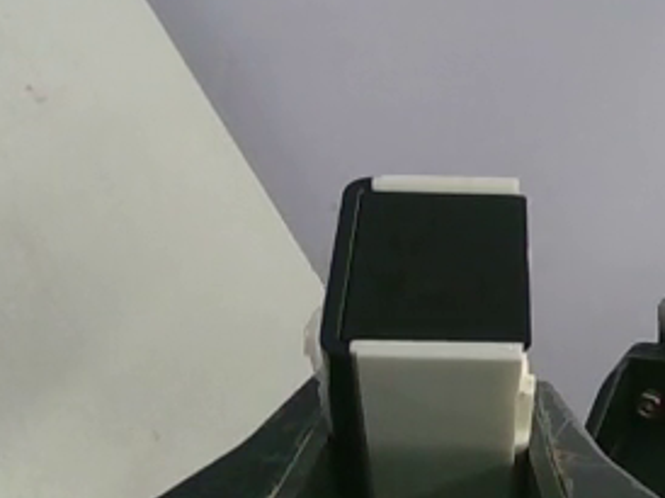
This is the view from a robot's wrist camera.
**What's the distance to the point at (x=525, y=78) from the camera position?**
70.9 cm

**does the camera sit more than 99 cm from the point at (x=120, y=283)
Answer yes or no.**
no

**does the point at (x=117, y=66) sit further than 34 cm away from the lens
Answer yes or no.**
yes

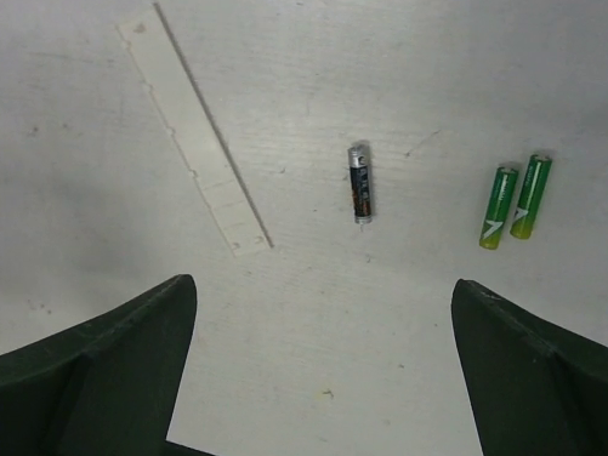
**What's the distance to the point at (x=134, y=286) from the camera position?**
34.8 cm

**does the camera sit more than 20 cm from the point at (x=458, y=257)
Answer yes or no.**
yes

**does the point at (x=170, y=66) sit further than 20 cm away from the lens
Answer yes or no.**
yes

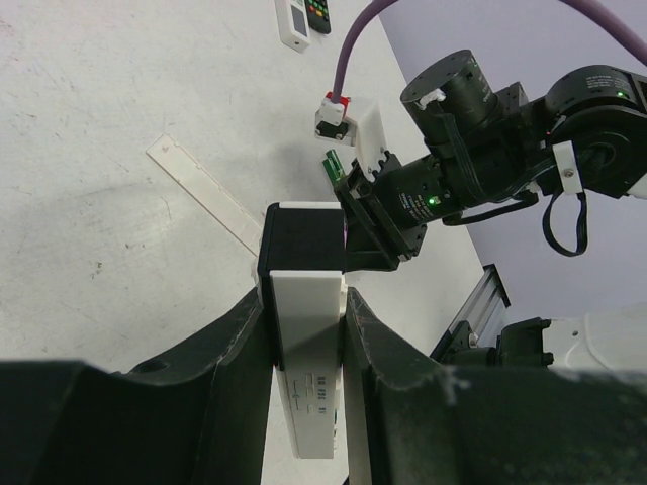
**What's the distance to the point at (x=283, y=438) from the camera position?**
33.2 cm

**does the camera sit more than 25 cm from the point at (x=295, y=265)
Answer yes or no.**
no

**does the point at (x=31, y=21) sit further than 50 cm away from the lens
Answer yes or no.**
no

